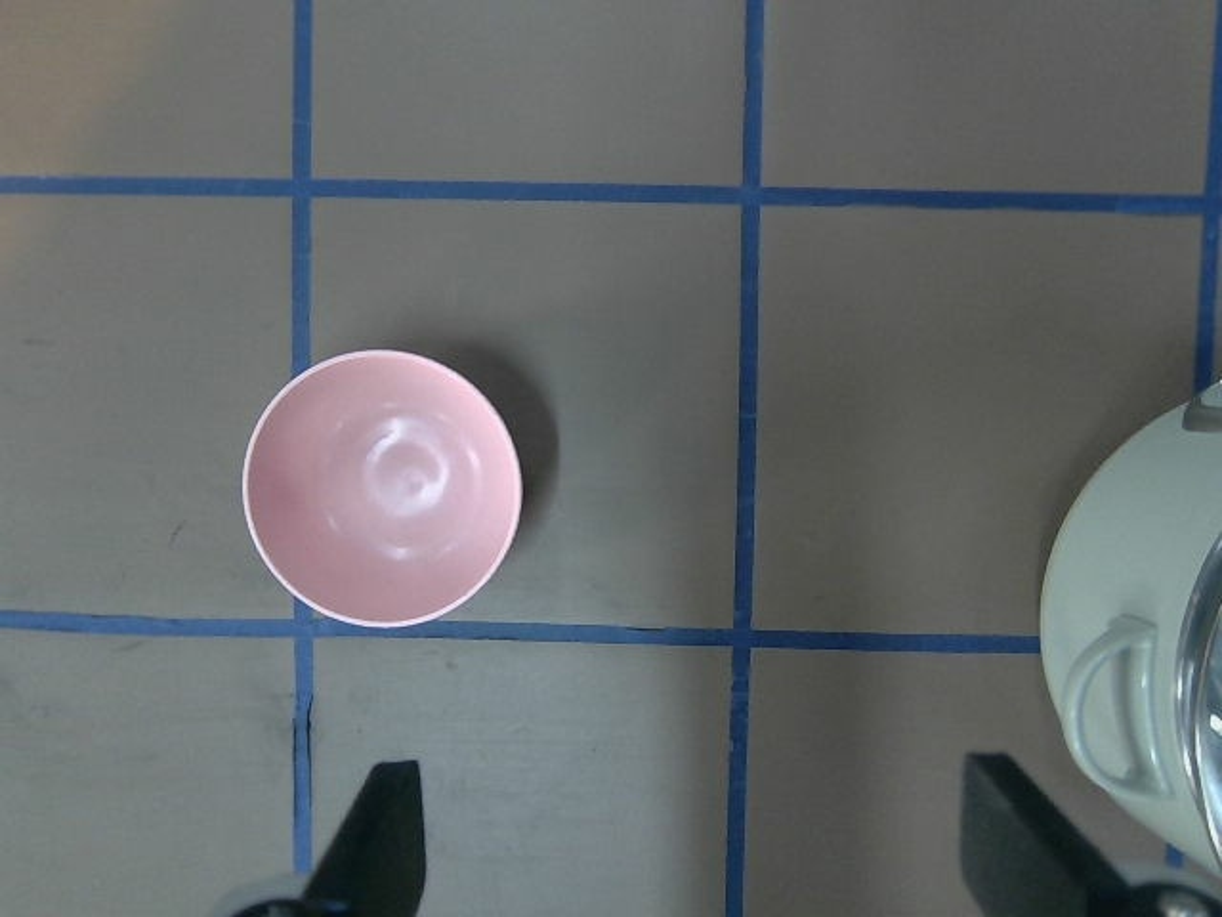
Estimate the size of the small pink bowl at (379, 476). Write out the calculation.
True size ~ 13.5 cm
Edges: (243, 489), (520, 489)
Size in the image = 520 - 243 = 277 px
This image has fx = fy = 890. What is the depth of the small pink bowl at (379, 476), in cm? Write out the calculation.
Depth = focal length * true size / size in the image = 890 * 13.5 / 277 = 43.4 cm
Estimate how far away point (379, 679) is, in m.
0.488
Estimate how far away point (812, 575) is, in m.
0.479
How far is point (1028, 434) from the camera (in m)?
0.473
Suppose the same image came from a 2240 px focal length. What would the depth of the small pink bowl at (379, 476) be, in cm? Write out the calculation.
Depth = focal length * true size / size in the image = 2240 * 13.5 / 277 = 109.2 cm
